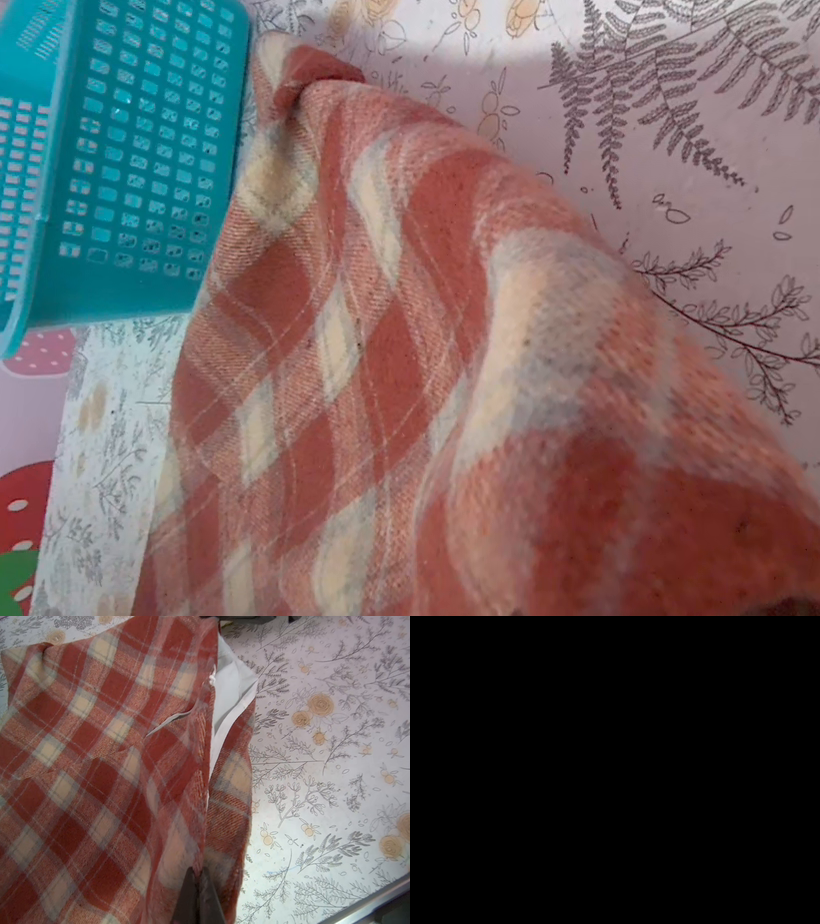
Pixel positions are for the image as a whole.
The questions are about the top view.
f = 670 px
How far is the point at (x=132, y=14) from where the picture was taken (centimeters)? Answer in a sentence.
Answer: The point at (x=132, y=14) lies at roughly 41.5 cm from the camera.
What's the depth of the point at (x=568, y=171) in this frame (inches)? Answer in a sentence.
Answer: The point at (x=568, y=171) is at a depth of 8.9 in.
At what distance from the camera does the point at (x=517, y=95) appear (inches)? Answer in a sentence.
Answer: The camera sees the point at (x=517, y=95) at a depth of 10.0 in.
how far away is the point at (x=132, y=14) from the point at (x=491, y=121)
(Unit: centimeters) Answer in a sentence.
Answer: The straight-line distance between the point at (x=491, y=121) and the point at (x=132, y=14) is 25.3 cm.
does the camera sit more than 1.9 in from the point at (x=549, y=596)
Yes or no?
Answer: yes
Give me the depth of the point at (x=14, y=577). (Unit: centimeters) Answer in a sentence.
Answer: The point at (x=14, y=577) lies at roughly 77.7 cm from the camera.
